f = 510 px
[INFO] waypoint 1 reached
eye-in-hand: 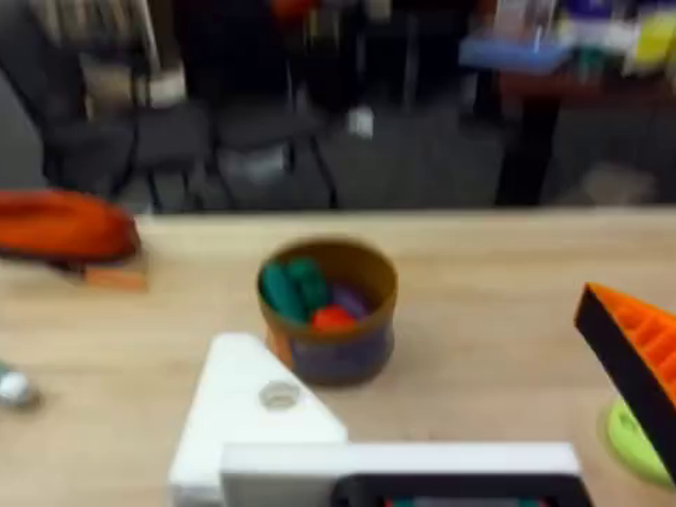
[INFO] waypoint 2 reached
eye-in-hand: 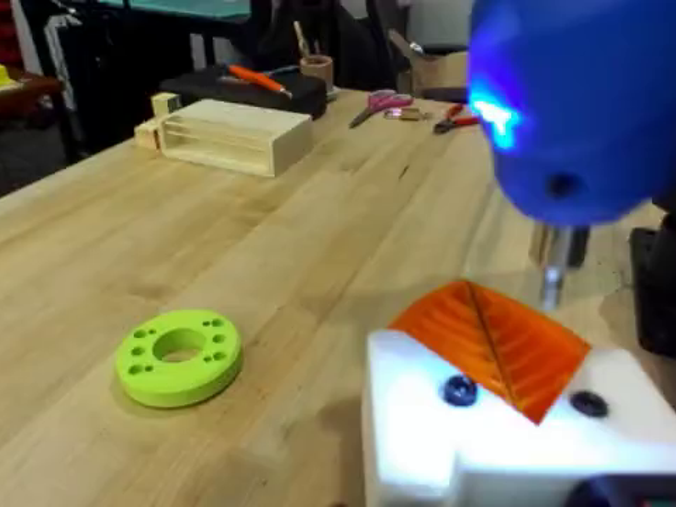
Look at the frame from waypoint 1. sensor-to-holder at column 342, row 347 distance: 460mm
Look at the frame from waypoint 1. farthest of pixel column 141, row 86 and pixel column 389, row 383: pixel column 141, row 86
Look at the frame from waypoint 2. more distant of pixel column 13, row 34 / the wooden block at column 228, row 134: pixel column 13, row 34
